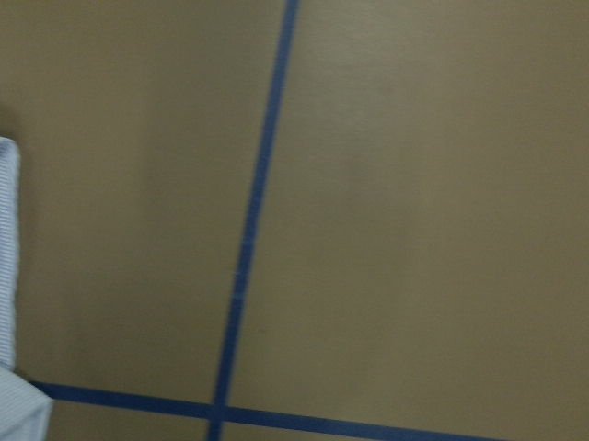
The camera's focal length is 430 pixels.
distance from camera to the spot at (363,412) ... 30.0 cm.
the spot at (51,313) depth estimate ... 28.7 cm.
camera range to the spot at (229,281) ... 29.8 cm.
